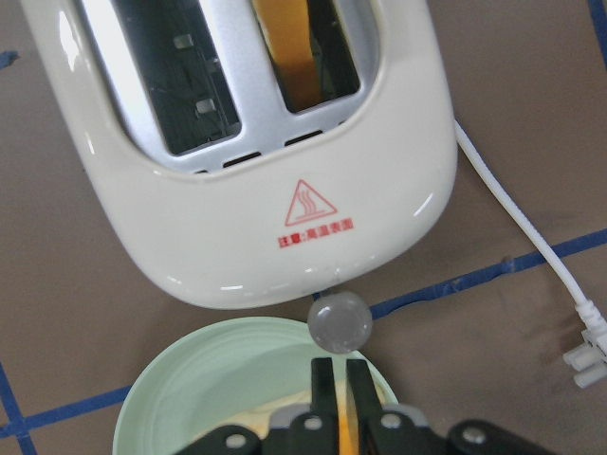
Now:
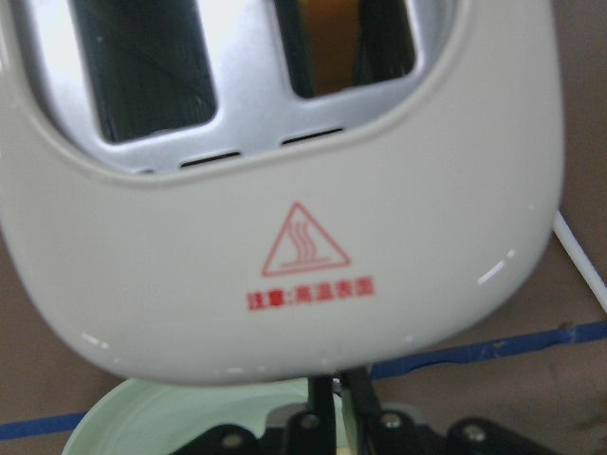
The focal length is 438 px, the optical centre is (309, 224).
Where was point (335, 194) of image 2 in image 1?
[323, 171]
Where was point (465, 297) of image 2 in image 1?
[408, 223]
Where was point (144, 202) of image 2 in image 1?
[205, 190]
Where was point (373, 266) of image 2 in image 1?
[351, 211]
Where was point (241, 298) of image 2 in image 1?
[274, 241]
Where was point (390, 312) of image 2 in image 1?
[364, 238]
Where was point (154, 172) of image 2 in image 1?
[207, 171]
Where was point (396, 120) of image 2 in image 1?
[354, 122]
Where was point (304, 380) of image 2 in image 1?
[307, 330]
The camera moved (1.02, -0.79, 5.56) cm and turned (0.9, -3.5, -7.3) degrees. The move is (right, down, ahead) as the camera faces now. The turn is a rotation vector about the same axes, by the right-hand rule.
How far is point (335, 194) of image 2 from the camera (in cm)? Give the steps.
Match in image 1: (323, 171)
Lens distortion: small
Without the rotation = (323, 171) rotated by (-0.9, 3.5, 7.3) degrees = (356, 182)
Shift in x = 356 − 335 = 21 px
Pixels from centre = 356 − 309 = 47 px
Depth = (focal length × move right − pixels from centre × move ahead) ÷ shift = (438 × 1.02 − 47 × 5.56) ÷ 21 = (446.76 − 261.32) ÷ 21 = 185.44 ÷ 21 = 8.8 cm
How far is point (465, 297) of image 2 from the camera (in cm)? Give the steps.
Match in image 1: (408, 223)
Lens distortion: small
Without the rotation = (408, 223) rotated by (-0.9, 3.5, 7.3) degrees = (435, 244)
Shift in y = 244 − 297 = -53 px
Pixels from centre = 244 − 224 = 20 px
Depth = (focal length × move down − pixels from centre × move ahead) ÷ shift = (438 × (-0.79) − 20 × 5.56) ÷ (-53) = (-346.02 − 111.2) ÷ (-53) = -457.22 ÷ (-53) = 8.6 cm
